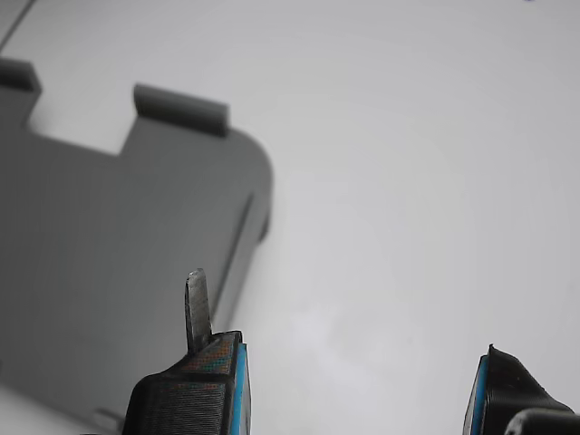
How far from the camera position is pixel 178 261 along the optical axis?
0.300 metres

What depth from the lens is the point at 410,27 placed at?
0.442 meters

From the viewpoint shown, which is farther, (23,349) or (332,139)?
(332,139)

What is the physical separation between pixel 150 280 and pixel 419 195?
179mm

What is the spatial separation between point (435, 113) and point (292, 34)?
11.6 cm

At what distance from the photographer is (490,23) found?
453mm

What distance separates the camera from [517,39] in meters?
0.449

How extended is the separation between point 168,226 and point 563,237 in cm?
25.4

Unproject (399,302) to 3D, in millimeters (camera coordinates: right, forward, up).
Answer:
(57, 359, -41)

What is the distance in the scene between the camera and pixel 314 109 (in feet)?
1.330

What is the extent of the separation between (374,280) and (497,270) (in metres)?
0.080

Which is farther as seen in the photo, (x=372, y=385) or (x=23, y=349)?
(x=372, y=385)

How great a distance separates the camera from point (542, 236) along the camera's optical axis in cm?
38.3

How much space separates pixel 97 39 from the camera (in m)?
0.418

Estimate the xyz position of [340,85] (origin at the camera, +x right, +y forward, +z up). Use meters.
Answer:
(0.027, 0.415, 0.099)

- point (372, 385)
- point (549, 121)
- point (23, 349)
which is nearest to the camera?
point (23, 349)

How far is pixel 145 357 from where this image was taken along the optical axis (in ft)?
0.919

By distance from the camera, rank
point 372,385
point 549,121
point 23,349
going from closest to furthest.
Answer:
point 23,349 → point 372,385 → point 549,121

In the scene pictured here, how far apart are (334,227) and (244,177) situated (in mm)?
76

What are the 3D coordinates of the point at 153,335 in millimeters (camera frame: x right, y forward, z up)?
(-69, 284, -49)

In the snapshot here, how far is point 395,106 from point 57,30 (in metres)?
0.261

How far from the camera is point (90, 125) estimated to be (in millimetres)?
389
